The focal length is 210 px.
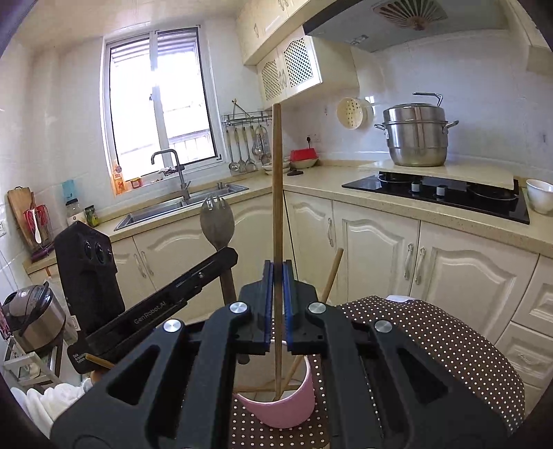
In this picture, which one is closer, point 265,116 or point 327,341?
point 327,341

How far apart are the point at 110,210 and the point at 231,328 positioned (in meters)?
1.418

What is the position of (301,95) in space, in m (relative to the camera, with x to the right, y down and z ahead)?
(0.134, -0.696, 1.096)

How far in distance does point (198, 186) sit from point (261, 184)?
481mm

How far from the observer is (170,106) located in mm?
1183

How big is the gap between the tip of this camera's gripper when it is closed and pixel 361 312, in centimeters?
24.2

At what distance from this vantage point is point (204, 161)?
1362mm

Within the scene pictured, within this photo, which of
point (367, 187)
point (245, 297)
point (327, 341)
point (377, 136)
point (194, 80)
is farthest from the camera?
point (194, 80)

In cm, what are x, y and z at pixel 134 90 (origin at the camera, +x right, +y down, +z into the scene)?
(-94.8, -83.2, 99.7)

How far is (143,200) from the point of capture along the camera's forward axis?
1155mm

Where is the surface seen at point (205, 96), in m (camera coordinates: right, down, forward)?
(-0.515, -0.852, 1.292)

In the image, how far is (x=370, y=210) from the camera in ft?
2.006

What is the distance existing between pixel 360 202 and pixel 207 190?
1008 millimetres

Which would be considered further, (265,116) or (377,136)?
(265,116)

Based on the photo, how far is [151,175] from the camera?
116.7cm

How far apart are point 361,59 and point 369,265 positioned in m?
1.031

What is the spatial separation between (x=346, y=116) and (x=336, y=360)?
4.122 feet

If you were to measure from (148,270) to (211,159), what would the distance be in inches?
34.16

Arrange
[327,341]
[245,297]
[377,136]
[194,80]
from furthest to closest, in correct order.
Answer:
1. [194,80]
2. [377,136]
3. [245,297]
4. [327,341]

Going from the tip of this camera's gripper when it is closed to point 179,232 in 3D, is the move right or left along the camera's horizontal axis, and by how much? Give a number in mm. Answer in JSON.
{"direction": "left", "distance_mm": 432}

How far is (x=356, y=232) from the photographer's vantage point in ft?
2.291

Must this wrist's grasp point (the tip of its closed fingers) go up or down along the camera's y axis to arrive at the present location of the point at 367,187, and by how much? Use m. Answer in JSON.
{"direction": "up", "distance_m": 0.138}

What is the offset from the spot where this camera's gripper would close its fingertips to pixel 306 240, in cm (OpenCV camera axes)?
(13.7, 7.9, 89.1)

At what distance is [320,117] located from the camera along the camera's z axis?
1284 mm

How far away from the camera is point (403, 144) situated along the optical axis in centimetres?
58.5

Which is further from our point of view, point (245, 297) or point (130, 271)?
point (130, 271)

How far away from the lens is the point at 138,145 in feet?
3.621
